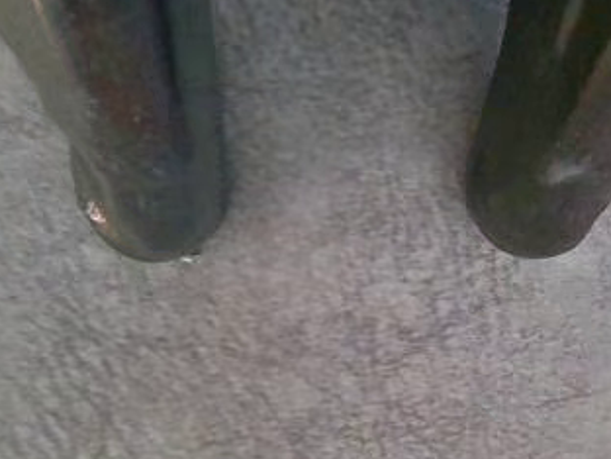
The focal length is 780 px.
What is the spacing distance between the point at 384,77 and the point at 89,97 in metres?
0.052

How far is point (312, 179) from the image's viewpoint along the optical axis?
104 mm

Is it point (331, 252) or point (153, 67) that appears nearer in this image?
point (153, 67)

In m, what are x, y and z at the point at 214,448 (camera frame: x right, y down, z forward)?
(-0.012, 0.030, 0.104)

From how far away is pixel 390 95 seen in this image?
0.348ft

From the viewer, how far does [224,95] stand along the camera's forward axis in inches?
4.07

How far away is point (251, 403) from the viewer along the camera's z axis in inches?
4.15

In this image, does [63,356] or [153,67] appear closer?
[153,67]

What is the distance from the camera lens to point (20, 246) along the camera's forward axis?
99mm

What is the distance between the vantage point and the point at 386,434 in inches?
4.30

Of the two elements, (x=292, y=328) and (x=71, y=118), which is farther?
(x=292, y=328)

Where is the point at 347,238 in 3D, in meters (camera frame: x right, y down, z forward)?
(0.006, 0.001, 0.106)

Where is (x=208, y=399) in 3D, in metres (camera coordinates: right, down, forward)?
(-0.013, 0.023, 0.104)

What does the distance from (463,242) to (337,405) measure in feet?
0.096

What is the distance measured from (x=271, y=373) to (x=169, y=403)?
0.56 inches

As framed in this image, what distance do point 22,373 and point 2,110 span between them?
33 millimetres

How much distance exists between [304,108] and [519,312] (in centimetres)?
4.3

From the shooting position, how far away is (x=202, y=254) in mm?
95

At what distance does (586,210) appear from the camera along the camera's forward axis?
85 mm

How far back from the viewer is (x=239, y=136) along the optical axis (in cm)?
10.3
